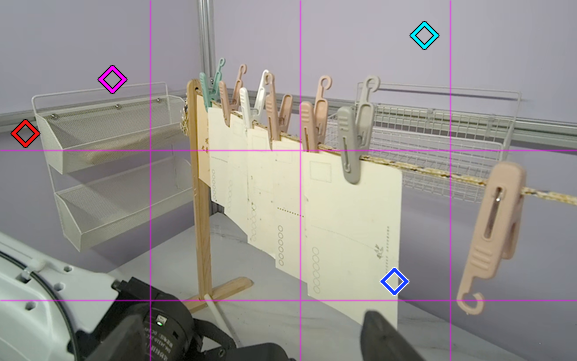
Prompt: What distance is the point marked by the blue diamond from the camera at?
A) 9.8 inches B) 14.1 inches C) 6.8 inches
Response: A) 9.8 inches

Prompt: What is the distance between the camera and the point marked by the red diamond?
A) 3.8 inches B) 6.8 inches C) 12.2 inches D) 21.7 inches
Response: D) 21.7 inches

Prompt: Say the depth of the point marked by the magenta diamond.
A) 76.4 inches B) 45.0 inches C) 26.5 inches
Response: C) 26.5 inches

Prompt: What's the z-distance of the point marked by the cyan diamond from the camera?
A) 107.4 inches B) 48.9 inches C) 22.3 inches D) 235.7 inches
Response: C) 22.3 inches

